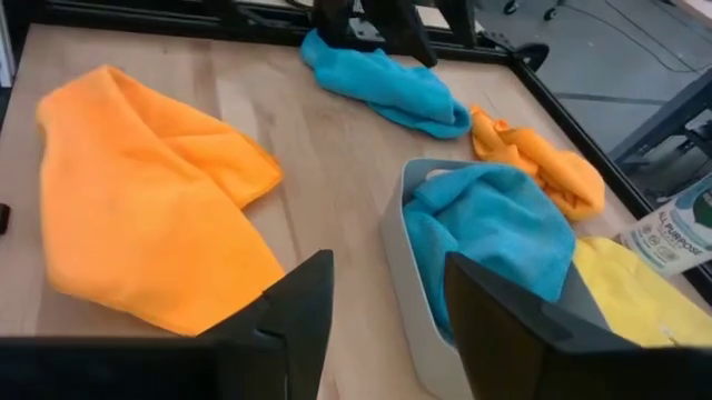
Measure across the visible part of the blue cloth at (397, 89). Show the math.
True span ≈ 24.8 cm
Opposite edges: (300, 51), (471, 119)
Apparent span = √((471 − 300)² + (119 − 51)²) = 184 px
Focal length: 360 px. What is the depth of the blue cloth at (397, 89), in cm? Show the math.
Distance from the camera = focal length × true span ÷ apparent span = 360 × 24.8 ÷ 184 = 48.5 cm
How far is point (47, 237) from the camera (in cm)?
22.2
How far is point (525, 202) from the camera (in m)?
0.33
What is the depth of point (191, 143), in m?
0.33
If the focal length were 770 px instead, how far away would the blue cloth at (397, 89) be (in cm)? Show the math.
Distance from the camera = focal length × true span ÷ apparent span = 770 × 24.8 ÷ 184 = 103.8 cm
